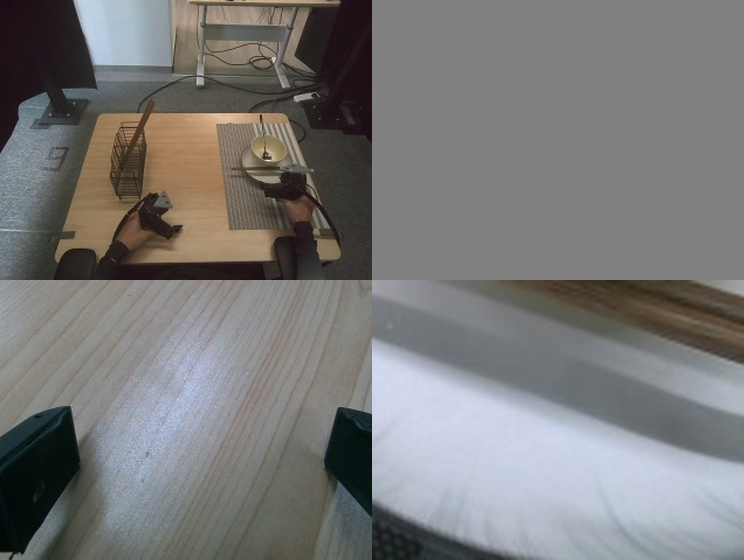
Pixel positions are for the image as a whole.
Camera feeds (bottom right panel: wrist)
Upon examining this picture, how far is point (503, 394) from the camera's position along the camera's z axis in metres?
0.143

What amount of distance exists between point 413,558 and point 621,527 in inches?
1.61

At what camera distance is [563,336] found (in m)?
0.155

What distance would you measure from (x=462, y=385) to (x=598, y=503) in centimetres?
3.8

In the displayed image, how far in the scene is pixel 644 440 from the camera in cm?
14.5

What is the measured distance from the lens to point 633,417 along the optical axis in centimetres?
14.8

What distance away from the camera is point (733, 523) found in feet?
0.422

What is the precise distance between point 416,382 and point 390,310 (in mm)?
22

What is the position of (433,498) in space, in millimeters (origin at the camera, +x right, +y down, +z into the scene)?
(-23, 15, 117)

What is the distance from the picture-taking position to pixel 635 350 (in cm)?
15.7

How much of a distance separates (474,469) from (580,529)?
0.078 feet

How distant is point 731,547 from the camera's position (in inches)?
4.71

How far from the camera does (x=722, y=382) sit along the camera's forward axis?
0.158 metres

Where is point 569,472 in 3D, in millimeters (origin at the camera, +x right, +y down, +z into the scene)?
(2, 11, 136)

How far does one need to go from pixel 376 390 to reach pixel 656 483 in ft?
0.201

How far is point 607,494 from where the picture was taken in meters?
0.134

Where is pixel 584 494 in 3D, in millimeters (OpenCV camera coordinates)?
(4, 15, 133)

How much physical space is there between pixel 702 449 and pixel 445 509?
0.200 ft
